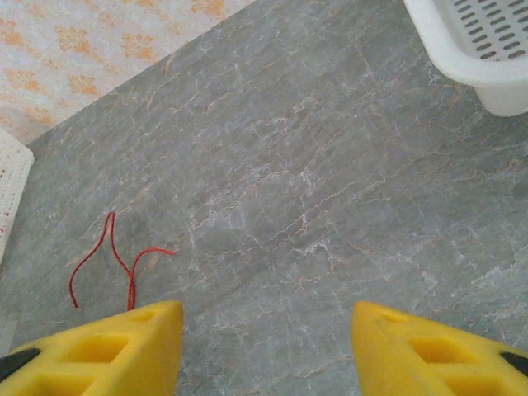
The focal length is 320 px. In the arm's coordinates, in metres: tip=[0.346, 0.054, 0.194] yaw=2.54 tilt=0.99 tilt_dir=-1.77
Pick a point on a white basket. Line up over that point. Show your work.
White basket: at (475, 39)
Going straight down, the gripper lands at: (395, 330)
Error right in the image ≈ 0.103 m
Error up in the image ≈ 0.223 m
Image right, in the arm's axes = (cos(yaw), sin(yaw)) = (cos(2.54), sin(2.54)) = (-0.824, 0.566)
Image up, in the arm's axes = (-sin(yaw), cos(yaw)) = (-0.566, -0.824)
Move = error right × image right + error up × image up = 0.103 × (-0.824, 0.566) + 0.223 × (-0.566, -0.824) = (-0.211, -0.125) m
Goal = tip + move = (0.346, 0.054) + (-0.211, -0.125) = (0.135, -0.071) m
Distance to move = √((-0.211)² + (-0.125)²) = 0.245 m
Lined up to begin with (within 0.02 m)? 0.245 ≥ 0.02, so no
